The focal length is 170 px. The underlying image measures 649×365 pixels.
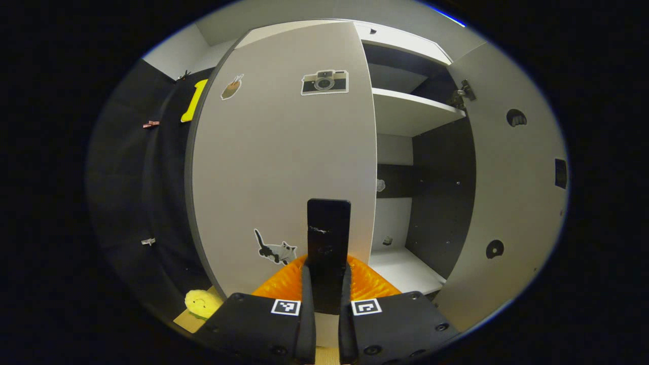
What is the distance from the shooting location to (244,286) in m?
0.154

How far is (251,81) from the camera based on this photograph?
14.2 cm

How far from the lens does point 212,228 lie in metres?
0.152

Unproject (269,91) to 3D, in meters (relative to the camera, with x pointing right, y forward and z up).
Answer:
(-0.059, 0.143, 0.116)

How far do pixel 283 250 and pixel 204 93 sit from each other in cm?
25.1

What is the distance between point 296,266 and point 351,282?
0.048m

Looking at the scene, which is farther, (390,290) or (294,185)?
(294,185)

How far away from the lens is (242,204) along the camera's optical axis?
0.150 meters

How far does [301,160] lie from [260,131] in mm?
56

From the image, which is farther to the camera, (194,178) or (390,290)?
(194,178)

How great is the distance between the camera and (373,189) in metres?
0.141

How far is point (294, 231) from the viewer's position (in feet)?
0.490

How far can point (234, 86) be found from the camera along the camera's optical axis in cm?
14.1

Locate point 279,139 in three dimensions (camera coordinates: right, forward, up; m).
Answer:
(-0.043, 0.146, 0.050)

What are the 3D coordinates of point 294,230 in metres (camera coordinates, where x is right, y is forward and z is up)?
(-0.029, 0.149, -0.050)

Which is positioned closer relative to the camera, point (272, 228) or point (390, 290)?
point (390, 290)

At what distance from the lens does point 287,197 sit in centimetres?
14.8

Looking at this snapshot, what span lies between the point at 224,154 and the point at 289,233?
11.6 centimetres

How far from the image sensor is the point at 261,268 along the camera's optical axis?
0.154 m

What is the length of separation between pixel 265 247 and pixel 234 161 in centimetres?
10.7

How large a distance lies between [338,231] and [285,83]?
0.177m
